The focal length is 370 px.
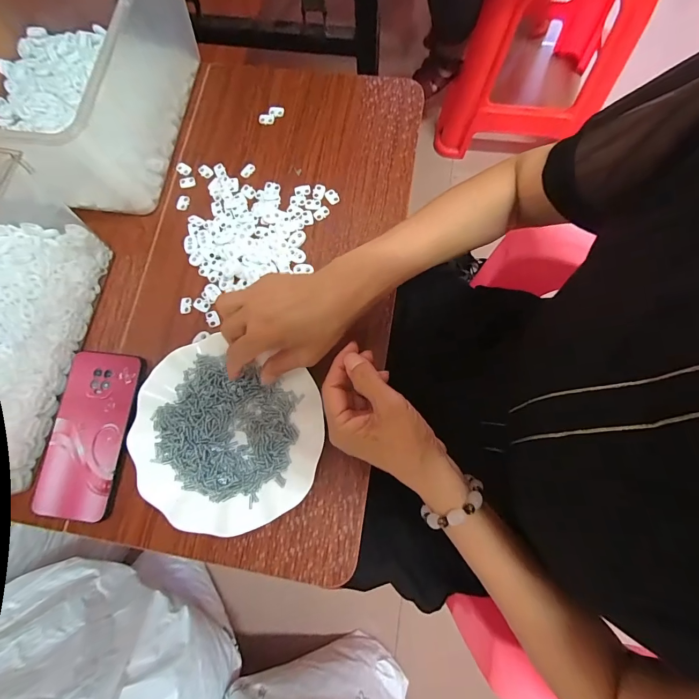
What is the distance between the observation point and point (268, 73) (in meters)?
0.48

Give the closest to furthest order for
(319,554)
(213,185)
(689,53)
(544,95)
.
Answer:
(319,554) → (213,185) → (544,95) → (689,53)

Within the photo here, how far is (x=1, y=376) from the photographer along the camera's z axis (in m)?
0.37

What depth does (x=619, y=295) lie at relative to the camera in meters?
0.44

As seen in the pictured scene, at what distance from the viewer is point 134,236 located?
43.1cm

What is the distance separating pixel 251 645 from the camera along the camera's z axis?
72.3 cm

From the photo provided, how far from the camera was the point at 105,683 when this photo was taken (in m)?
0.46

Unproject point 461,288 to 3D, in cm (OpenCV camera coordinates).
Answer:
(16.4, -9.0, 53.7)

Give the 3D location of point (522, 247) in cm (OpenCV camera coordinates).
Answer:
(20.8, -12.2, 44.0)

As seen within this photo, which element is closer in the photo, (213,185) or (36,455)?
(36,455)

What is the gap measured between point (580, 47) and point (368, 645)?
1570mm

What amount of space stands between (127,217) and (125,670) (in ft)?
1.97

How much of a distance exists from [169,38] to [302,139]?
0.706ft

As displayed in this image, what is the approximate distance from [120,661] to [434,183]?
1.19 m

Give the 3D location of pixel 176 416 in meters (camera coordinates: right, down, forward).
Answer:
(-0.171, 0.067, 0.361)

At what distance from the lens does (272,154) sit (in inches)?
17.63

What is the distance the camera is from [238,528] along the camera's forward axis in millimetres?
332

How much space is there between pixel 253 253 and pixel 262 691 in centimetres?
69.2

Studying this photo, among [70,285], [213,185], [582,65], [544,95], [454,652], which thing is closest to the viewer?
[70,285]

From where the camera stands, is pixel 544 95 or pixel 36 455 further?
pixel 544 95

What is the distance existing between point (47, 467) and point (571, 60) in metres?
1.51

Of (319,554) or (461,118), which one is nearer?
(319,554)

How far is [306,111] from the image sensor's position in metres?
0.46
